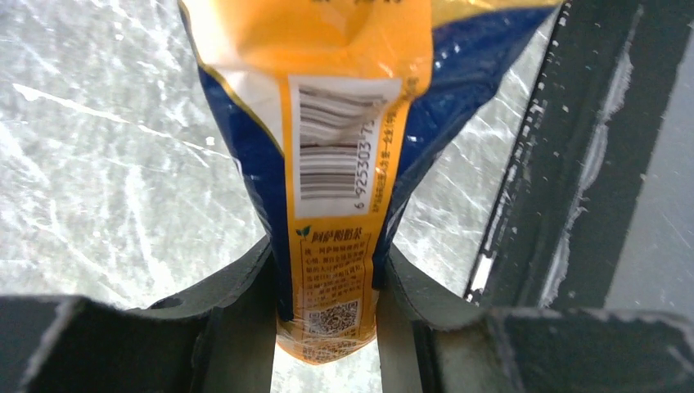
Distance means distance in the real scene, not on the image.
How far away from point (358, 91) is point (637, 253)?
367 millimetres

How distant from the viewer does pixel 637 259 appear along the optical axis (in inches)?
12.28

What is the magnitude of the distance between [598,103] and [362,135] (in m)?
0.34

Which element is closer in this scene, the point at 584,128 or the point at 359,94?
the point at 359,94

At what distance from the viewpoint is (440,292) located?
0.286ft

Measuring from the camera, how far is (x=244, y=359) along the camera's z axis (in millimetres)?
84

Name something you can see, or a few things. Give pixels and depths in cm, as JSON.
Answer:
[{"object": "bottle", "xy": [335, 164], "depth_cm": 7.2}]

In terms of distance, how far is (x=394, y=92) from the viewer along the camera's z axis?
6.1 cm

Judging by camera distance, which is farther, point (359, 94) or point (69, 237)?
point (69, 237)

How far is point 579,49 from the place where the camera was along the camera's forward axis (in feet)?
1.03

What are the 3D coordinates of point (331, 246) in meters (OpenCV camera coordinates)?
(-0.004, 0.012, 0.088)

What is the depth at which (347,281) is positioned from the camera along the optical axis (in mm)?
100

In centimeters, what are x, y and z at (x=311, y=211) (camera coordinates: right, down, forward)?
(-0.8, 0.3, 7.9)

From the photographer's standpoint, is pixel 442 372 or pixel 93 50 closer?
pixel 442 372

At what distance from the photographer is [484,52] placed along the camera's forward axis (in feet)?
0.20

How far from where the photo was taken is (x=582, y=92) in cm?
31.4

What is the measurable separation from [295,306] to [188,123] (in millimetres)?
258

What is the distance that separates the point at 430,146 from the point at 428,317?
1.33 inches
